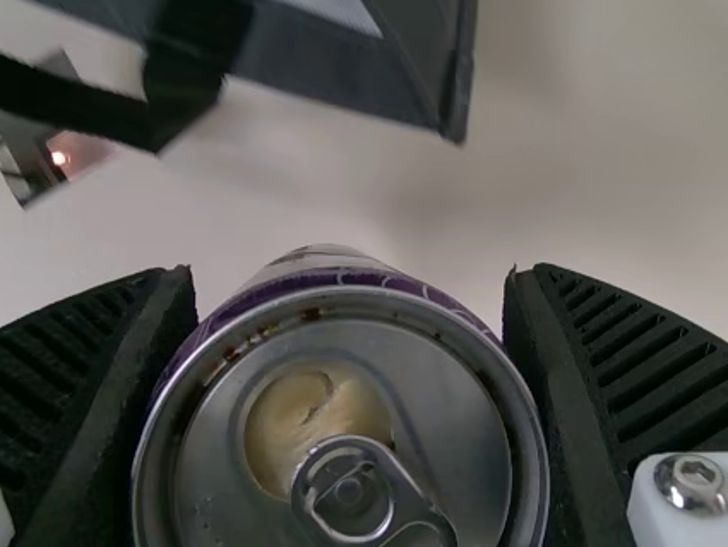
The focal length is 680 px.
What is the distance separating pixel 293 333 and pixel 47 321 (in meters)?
0.036

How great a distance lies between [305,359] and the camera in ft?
0.298

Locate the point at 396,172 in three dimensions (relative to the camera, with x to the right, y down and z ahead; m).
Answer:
(0.017, -0.052, 0.347)

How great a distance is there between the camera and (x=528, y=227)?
1.112ft

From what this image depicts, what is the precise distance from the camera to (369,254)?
0.341 meters

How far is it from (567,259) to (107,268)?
23.3 cm

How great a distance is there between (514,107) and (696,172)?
10.0 cm

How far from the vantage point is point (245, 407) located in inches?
3.53

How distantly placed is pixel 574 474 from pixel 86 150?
0.341m

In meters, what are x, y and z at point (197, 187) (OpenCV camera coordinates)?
(-0.085, -0.044, 0.351)

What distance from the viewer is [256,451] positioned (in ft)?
0.295

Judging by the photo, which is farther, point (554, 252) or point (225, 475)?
point (554, 252)

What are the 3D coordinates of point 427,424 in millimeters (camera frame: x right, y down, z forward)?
(9, 20, 91)

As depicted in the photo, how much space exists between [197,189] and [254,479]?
28.0 centimetres

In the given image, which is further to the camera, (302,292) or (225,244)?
(225,244)

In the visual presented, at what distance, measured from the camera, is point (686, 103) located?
1.129 ft

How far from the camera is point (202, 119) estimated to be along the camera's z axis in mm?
355

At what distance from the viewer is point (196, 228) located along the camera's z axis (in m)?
0.347

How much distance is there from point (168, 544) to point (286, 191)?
0.271m

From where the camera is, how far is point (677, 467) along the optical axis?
6.5 centimetres

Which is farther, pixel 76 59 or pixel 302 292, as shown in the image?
pixel 76 59
